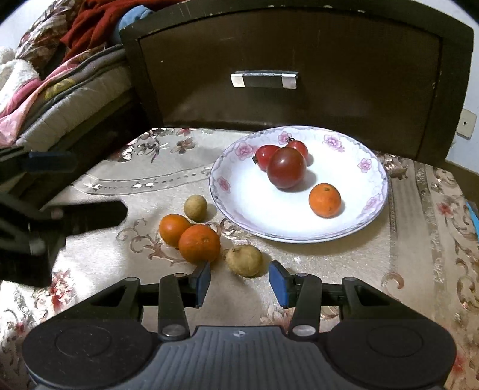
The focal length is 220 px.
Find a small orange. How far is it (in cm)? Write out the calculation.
Position in the image: (325, 198)
Opposite edges: (325, 183), (325, 217)
Span in pixels = 217 − 183 = 34 px
Real span ≈ 3.1 cm
Depth = focal length × real span / span in pixels = 220 × 3.1 / 34 = 20.1 cm
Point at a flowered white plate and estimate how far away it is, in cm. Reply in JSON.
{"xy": [271, 213], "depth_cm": 21.3}
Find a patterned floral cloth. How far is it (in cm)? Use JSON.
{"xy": [418, 252], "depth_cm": 15.8}
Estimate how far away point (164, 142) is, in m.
0.36
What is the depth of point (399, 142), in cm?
23.3
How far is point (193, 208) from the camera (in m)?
0.22
